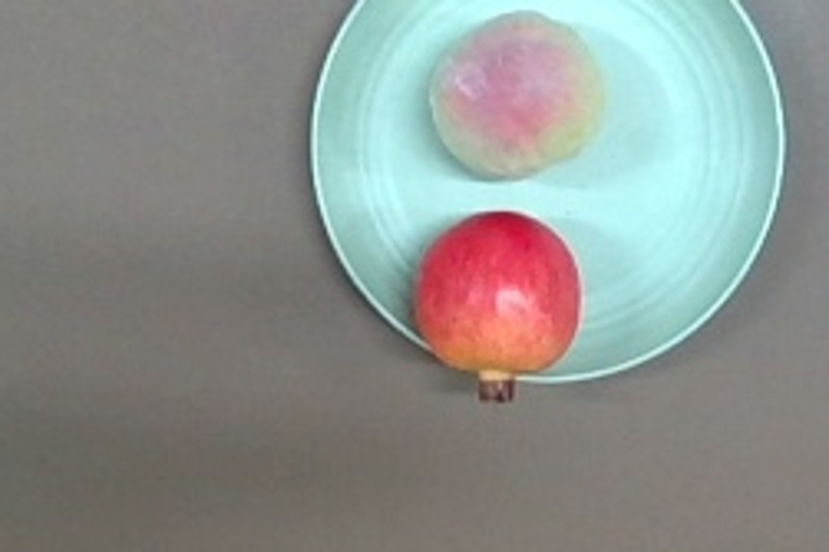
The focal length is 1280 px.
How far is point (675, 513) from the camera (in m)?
0.67
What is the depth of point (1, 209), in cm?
62.2
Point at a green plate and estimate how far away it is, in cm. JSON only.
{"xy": [665, 209], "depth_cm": 63.2}
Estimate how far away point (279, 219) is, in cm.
63.1
